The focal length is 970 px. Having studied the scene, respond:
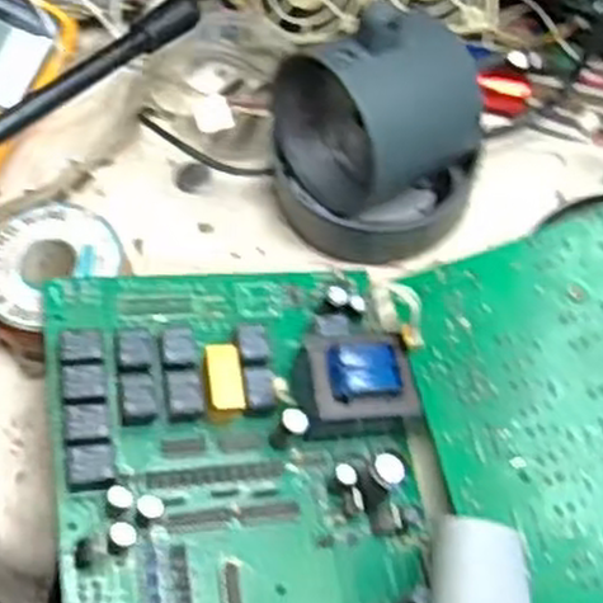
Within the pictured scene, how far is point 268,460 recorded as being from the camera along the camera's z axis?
1.430 feet

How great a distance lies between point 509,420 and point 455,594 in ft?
0.286

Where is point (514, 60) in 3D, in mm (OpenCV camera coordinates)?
(120, -135, 537)

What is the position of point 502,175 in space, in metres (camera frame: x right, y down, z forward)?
(0.110, -0.069, 0.526)

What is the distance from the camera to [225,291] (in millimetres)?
470

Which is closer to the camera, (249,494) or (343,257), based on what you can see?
(249,494)

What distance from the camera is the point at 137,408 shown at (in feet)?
1.367

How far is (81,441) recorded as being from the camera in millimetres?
405

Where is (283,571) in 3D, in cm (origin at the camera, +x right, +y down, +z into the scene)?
(-0.7, 11.4, 41.5)

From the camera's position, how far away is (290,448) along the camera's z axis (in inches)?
17.38

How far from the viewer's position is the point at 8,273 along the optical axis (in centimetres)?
46.3

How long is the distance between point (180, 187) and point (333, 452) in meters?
0.172

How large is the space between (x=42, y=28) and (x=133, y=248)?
0.124 metres

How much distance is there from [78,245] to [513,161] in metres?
0.237

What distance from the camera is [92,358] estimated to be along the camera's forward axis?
0.418 m

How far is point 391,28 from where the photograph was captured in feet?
1.383

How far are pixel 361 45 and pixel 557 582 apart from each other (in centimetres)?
24.3

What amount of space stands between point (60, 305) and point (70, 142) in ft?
0.391

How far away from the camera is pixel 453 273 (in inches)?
17.67
